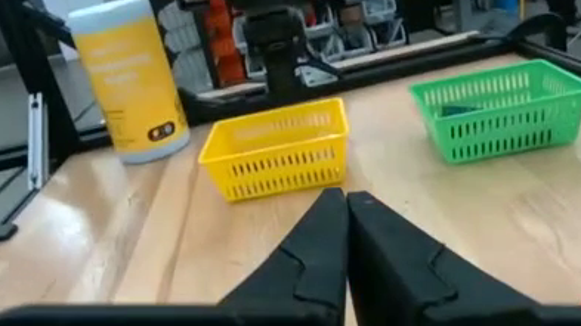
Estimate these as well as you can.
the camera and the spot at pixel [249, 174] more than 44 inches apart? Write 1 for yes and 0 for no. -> 0
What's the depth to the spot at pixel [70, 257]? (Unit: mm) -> 476 millimeters
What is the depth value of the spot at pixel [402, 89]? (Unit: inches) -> 27.6 inches
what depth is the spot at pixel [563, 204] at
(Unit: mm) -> 379 millimeters
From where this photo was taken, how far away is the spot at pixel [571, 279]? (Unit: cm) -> 30.9 centimeters
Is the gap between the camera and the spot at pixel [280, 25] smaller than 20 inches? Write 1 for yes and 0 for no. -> 0
